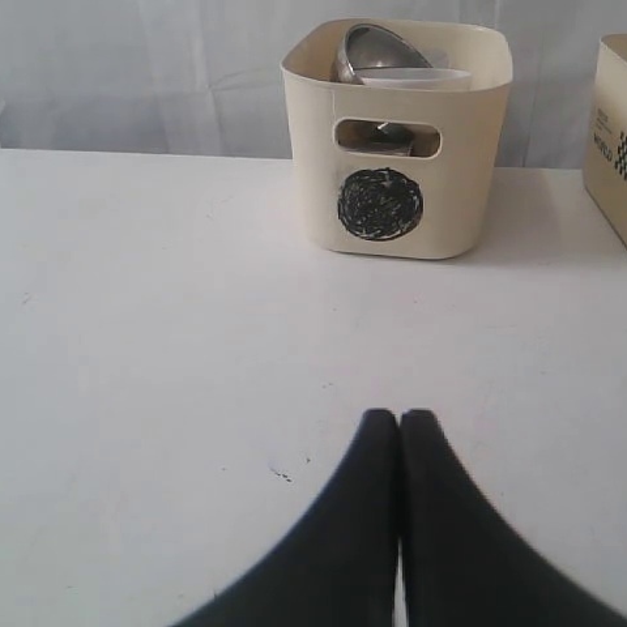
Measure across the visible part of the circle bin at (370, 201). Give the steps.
True size ≈ 18.6 cm
Edges: (290, 131), (497, 144)
Size in the image = sqrt((497 - 290)^2 + (144 - 131)^2) = 207 px
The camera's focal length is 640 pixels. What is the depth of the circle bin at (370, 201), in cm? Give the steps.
Depth = focal length * true size / size in the image = 640 * 18.6 / 207 = 57.5 cm
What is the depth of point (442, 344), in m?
0.485
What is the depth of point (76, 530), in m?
0.333
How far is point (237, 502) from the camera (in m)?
0.350
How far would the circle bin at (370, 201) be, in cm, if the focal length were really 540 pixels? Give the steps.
Depth = focal length * true size / size in the image = 540 * 18.6 / 207 = 48.5 cm
